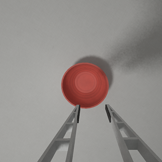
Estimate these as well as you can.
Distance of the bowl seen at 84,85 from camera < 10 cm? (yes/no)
No
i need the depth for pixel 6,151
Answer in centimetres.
Roughly 36.9 cm
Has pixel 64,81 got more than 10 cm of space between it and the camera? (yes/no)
Yes
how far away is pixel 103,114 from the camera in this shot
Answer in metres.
Roughly 0.312 m
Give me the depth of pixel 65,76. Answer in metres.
Roughly 0.263 m
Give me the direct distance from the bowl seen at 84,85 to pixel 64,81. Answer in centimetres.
Roughly 5.6 cm
